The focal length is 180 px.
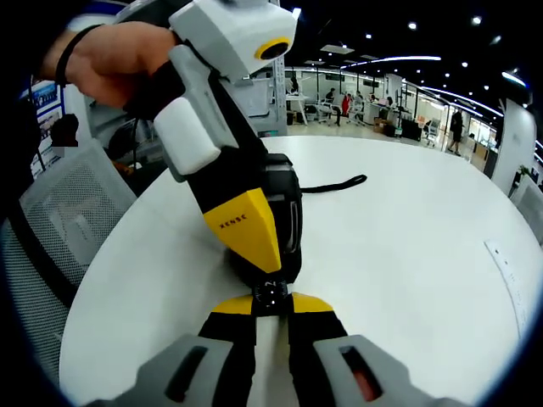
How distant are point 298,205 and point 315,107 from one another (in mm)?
4835

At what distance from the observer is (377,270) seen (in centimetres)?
13.6

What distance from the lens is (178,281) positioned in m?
0.136

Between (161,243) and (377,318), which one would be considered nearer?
(377,318)

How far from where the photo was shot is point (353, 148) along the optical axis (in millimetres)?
384

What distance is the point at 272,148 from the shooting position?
390 mm

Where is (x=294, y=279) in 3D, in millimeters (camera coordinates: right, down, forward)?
(15, 51, 125)

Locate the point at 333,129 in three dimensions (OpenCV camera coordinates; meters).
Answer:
(1.344, -1.840, 3.640)

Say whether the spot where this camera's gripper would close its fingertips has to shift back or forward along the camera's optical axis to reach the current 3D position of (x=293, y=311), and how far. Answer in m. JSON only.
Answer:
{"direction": "back", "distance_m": 0.043}

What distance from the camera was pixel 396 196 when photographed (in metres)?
0.224

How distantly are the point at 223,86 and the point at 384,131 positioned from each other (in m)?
4.915

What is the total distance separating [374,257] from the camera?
0.147 metres

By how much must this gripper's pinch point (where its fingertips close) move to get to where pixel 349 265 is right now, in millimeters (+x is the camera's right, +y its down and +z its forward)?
(62, -12, 18)

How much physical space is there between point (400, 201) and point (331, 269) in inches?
6.39

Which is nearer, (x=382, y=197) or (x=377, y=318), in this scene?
(x=377, y=318)

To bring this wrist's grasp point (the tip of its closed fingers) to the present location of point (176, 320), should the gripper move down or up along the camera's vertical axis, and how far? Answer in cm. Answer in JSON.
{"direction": "down", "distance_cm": 2.5}

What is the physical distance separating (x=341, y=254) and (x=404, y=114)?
5.367m

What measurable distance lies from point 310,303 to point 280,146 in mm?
375

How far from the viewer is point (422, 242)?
0.151 m

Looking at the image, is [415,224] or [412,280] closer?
[412,280]

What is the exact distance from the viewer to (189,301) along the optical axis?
121 mm

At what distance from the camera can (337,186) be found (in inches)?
9.40

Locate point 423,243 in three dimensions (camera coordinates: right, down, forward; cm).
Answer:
(16.9, 3.8, 14.9)

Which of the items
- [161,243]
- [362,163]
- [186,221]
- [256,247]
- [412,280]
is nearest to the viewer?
[256,247]

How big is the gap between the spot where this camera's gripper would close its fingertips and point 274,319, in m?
0.022

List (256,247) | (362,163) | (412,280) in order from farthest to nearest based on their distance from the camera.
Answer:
1. (362,163)
2. (412,280)
3. (256,247)

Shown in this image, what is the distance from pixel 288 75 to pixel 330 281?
249.13 inches
